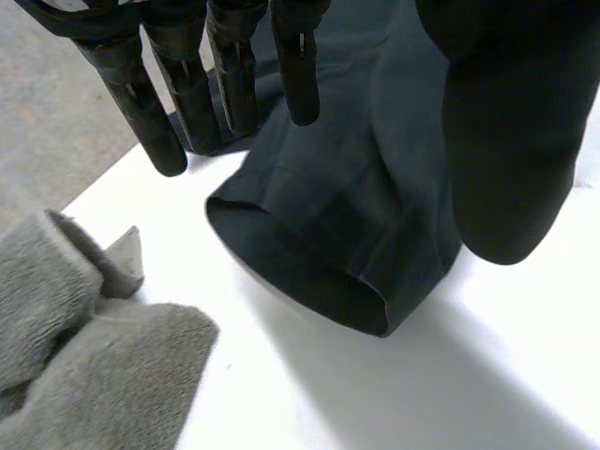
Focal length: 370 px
The depth at point [68, 146] is 654 millimeters.
Seen from the camera, point [71, 158] lies at a depth of 663 millimeters.
From the viewpoint of this photo, point [101, 266] is 301 millimeters away.
From the camera's viewpoint, the closer of point [47, 136] and point [158, 261] is point [158, 261].
Seen from the camera, point [45, 104] lies at a depth of 613 millimeters.
The direct distance between point [101, 266] and point [71, 158] works out to 469 millimeters.
Measured from the camera, point [10, 284] is 238 millimeters away.
From point [68, 146] to point [47, 136] it is 35 millimeters.
